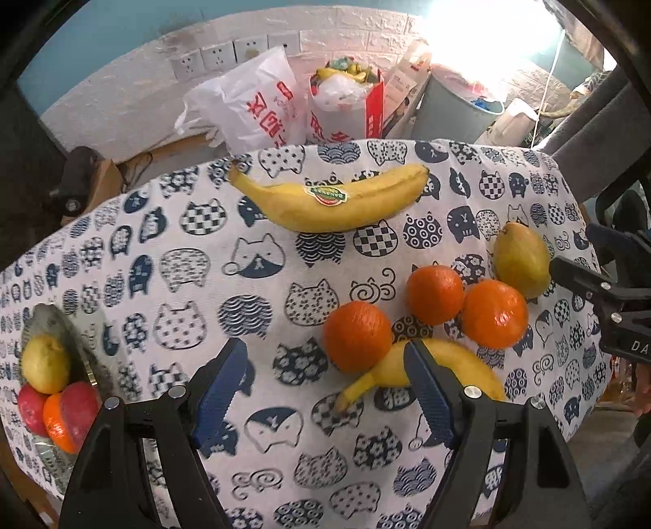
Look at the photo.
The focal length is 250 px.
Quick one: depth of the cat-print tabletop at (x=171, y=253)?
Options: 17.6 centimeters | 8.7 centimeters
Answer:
17.6 centimeters
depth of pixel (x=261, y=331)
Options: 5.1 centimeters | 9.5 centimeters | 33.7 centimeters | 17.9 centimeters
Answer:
17.9 centimeters
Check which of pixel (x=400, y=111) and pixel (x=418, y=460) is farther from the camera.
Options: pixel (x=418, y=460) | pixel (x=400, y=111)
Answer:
pixel (x=400, y=111)
